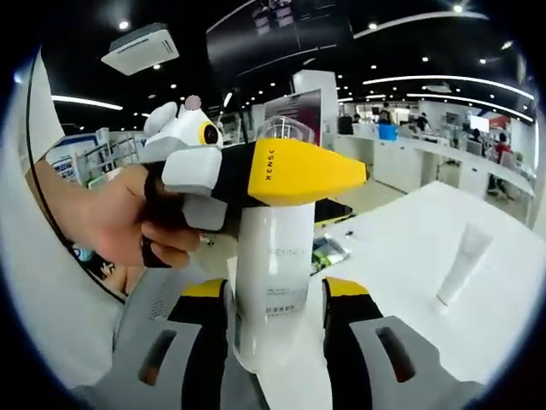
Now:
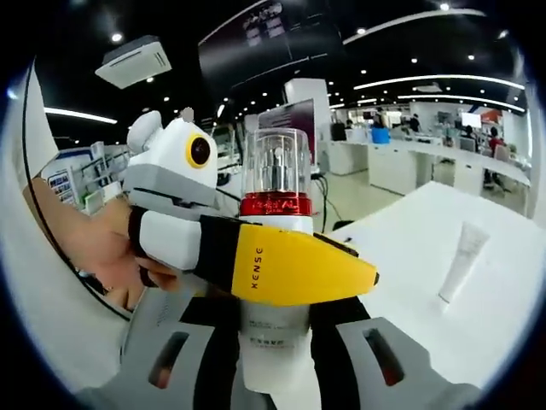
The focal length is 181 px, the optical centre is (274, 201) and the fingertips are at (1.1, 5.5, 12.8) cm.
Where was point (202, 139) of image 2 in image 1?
[212, 126]
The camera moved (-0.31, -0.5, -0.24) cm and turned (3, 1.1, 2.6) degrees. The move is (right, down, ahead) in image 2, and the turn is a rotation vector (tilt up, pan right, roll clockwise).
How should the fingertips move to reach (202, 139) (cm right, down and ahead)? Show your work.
In image 1: (212, 126)
Lens distortion: small
With the camera's turn undone = (212, 126) rotated by (-3, -1.1, -2.6) degrees = (206, 139)
Shift in x = 206 − 202 = 4 px, too small to triangulate
Estimated depth ≈ 13.5 cm
Right of the camera ≈ -6.0 cm
Down from the camera ≈ -5.2 cm
From the fingertips = (right, down, depth) − fingertips = (-6.0, -5.2, 13.5) − (1.1, 5.5, 12.8) = (-7.1, -10.7, 0.7) cm
Is that point where the fingertips would close? no
